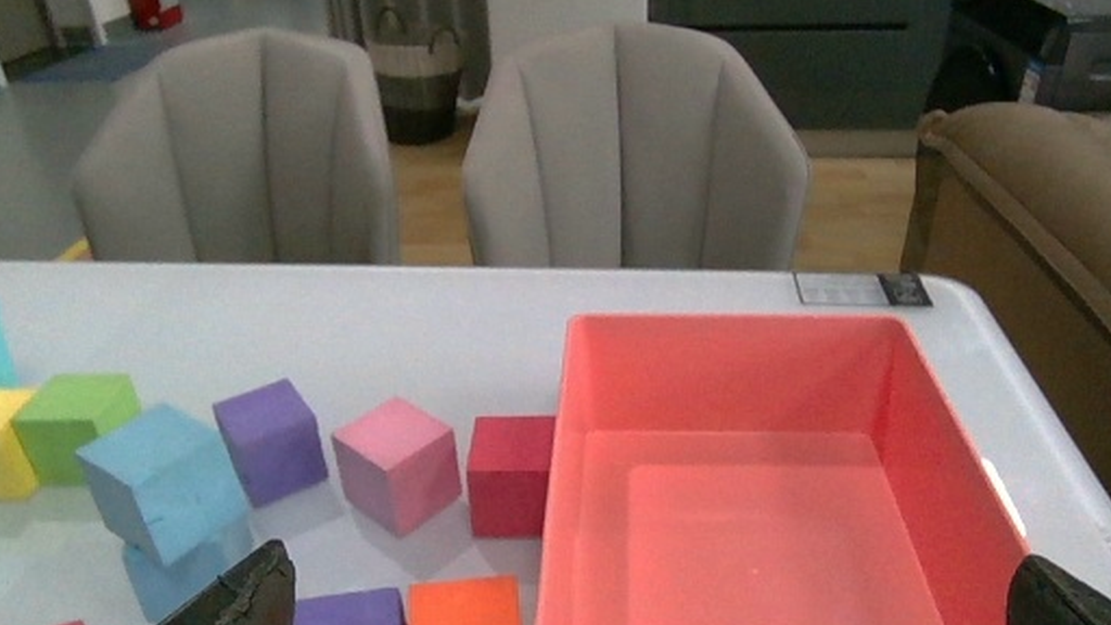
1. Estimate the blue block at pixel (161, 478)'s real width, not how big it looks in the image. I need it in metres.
0.082 metres
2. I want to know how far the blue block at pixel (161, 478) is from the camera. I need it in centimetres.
48.5 centimetres
